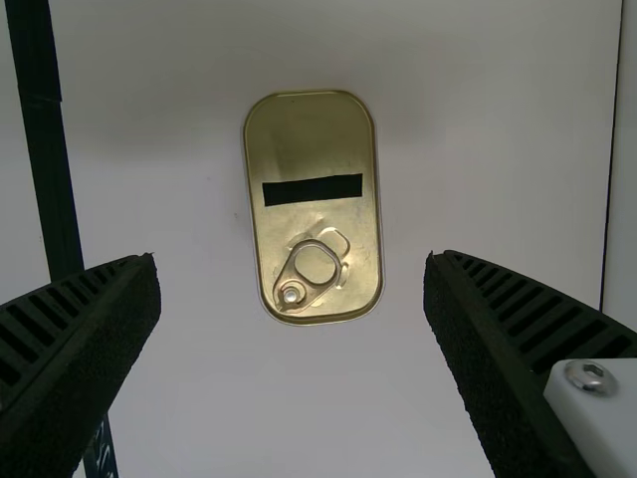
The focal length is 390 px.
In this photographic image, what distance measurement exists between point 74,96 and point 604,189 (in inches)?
11.76

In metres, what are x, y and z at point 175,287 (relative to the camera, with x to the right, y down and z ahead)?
(-0.079, 0.027, 0.215)

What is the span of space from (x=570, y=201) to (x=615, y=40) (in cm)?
9.2

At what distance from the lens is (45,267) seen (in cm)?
20.7

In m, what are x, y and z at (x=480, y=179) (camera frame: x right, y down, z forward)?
(0.092, -0.033, 0.222)

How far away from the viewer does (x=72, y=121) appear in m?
0.198

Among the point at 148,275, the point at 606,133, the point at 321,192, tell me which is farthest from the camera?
the point at 606,133

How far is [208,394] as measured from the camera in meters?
0.226

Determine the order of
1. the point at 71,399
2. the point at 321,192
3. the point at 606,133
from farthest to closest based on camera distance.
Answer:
the point at 606,133 > the point at 321,192 > the point at 71,399

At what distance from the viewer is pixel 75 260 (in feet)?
0.683

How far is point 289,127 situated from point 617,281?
215 mm

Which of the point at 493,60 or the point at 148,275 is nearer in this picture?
the point at 148,275

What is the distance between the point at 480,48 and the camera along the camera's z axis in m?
0.211

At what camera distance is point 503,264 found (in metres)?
0.231

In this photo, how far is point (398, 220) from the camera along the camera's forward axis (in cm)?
22.1

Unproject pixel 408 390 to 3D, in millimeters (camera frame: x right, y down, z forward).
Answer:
(54, 93, 237)

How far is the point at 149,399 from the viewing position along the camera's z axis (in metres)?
0.223

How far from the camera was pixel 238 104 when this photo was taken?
0.204 m

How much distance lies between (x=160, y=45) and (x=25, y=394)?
18.4cm

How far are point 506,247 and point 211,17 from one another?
0.672 feet

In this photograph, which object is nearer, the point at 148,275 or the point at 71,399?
the point at 71,399

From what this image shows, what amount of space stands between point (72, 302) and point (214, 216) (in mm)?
127

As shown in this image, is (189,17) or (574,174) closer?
(189,17)
